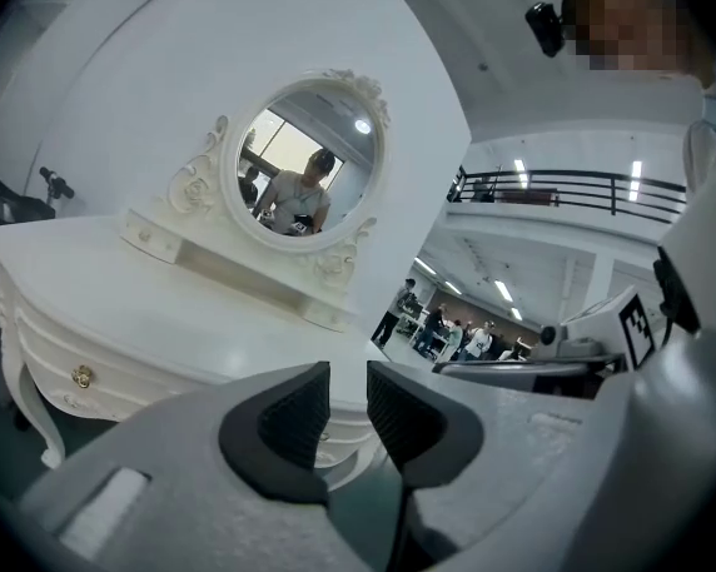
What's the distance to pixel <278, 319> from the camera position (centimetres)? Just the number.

48.2

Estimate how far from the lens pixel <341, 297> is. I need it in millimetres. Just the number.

723

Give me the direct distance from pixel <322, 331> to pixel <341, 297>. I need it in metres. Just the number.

0.181

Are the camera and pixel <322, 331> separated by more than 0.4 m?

yes

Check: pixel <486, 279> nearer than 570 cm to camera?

yes

